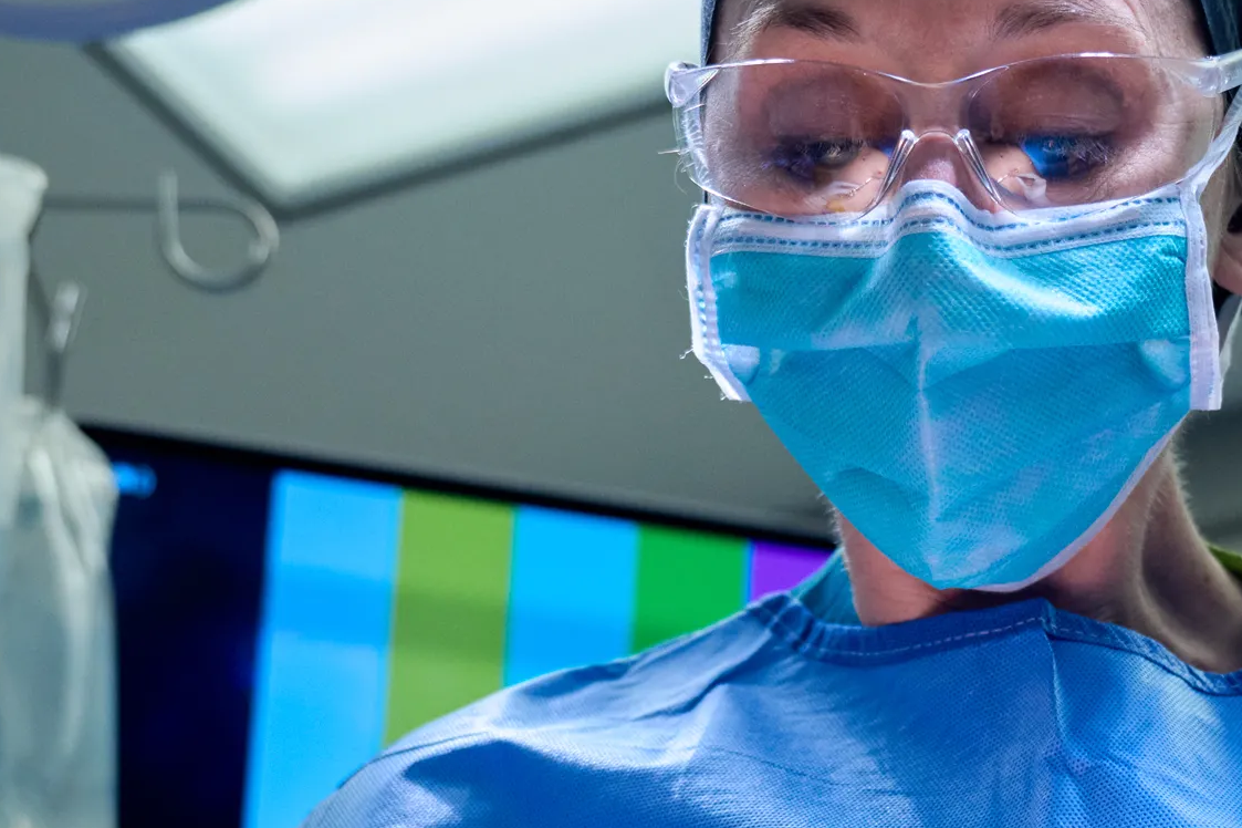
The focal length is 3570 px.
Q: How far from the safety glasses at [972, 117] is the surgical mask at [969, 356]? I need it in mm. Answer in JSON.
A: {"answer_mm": 72}
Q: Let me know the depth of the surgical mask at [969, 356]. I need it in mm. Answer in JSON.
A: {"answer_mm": 983}
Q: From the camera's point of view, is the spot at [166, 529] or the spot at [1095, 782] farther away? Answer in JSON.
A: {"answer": "spot at [166, 529]"}
